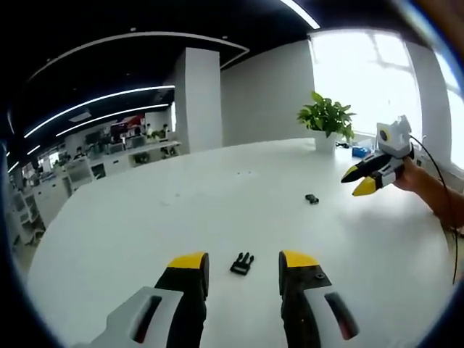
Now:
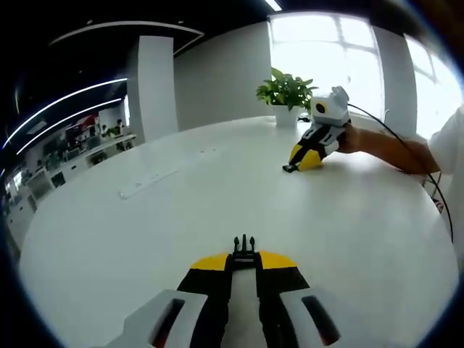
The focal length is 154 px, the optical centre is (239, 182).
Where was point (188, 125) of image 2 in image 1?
[232, 140]
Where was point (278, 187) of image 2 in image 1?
[293, 216]
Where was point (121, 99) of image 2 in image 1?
[168, 105]
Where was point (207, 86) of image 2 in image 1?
[253, 102]
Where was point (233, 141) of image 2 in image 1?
[269, 164]
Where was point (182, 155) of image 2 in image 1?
[219, 173]
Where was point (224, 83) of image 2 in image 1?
[269, 100]
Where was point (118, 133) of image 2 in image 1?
[163, 136]
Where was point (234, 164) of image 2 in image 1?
[263, 189]
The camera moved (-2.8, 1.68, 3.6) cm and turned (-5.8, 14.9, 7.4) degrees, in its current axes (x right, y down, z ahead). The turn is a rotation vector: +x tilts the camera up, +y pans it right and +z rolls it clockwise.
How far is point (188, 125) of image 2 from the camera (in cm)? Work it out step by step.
Match in image 1: (232, 140)
Lens distortion: too large to triangulate
Depth by eye ≈ 290.5 cm
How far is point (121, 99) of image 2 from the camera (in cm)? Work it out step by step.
Match in image 1: (168, 105)
Lens distortion: too large to triangulate
Depth by eye ≈ 324.1 cm
